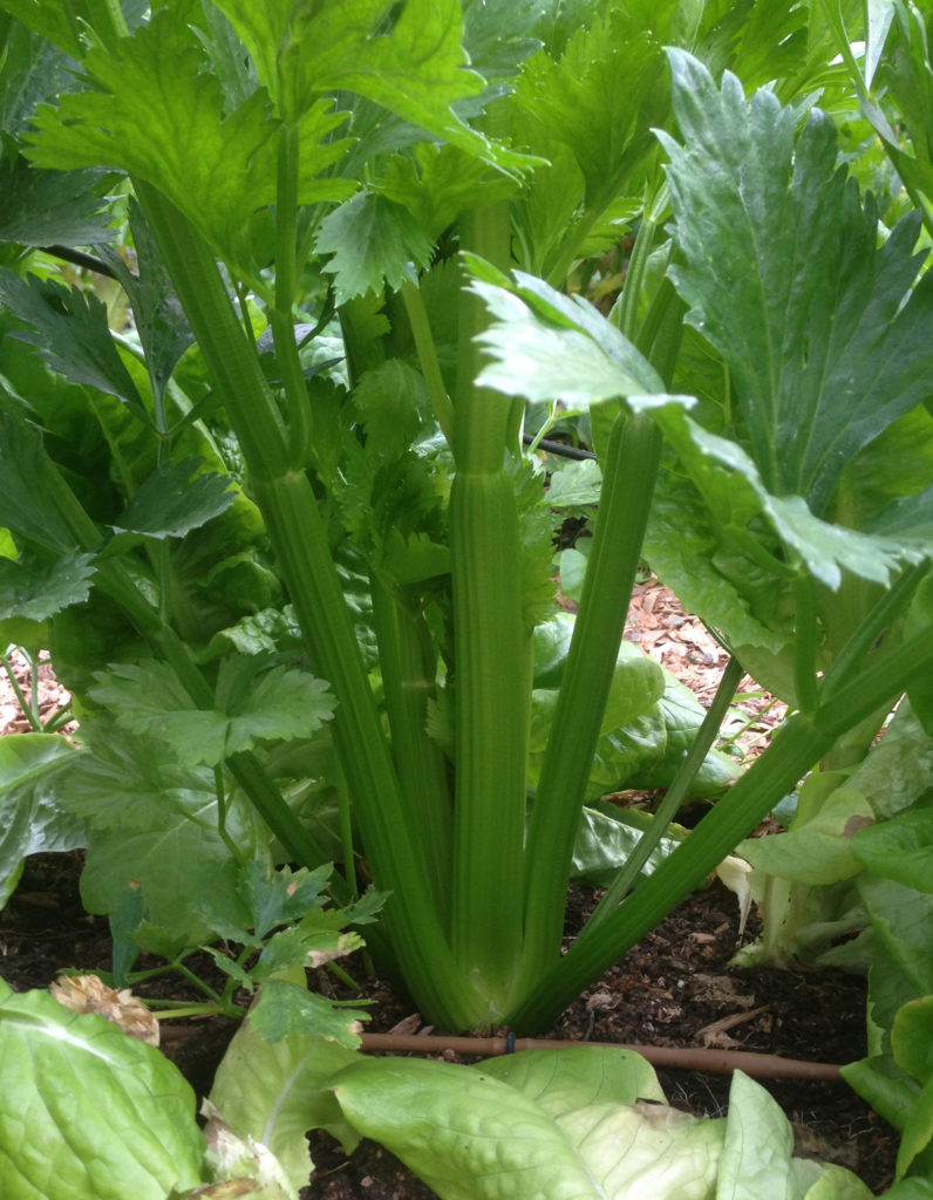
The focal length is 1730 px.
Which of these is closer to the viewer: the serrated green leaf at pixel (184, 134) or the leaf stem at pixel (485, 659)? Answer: serrated green leaf
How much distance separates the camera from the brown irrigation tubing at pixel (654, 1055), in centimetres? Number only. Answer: 72.7
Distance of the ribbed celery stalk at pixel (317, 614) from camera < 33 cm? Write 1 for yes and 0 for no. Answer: 0
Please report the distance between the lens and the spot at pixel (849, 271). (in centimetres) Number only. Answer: 63.0
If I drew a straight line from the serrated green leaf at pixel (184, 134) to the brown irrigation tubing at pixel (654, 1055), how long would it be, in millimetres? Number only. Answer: 414
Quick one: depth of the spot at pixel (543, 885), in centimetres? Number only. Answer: 75.4
